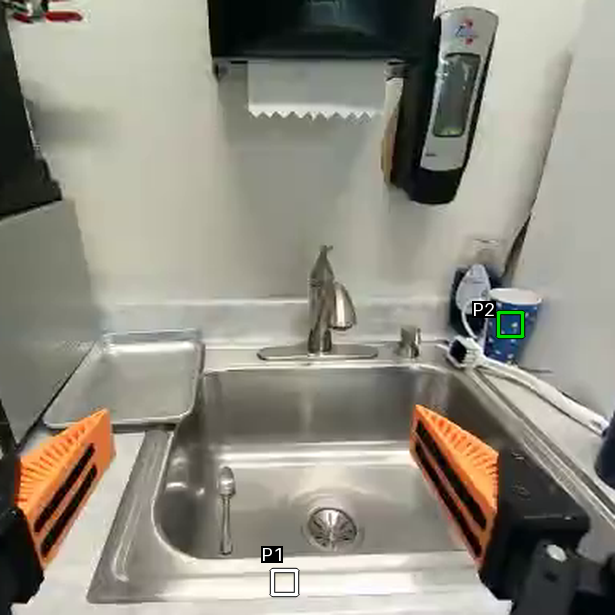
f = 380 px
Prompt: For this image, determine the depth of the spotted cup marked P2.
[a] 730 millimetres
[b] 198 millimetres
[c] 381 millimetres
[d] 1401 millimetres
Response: a

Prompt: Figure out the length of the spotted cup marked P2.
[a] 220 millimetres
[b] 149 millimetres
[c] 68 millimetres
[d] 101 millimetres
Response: b

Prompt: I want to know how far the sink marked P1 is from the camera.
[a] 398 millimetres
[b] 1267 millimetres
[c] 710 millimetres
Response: a

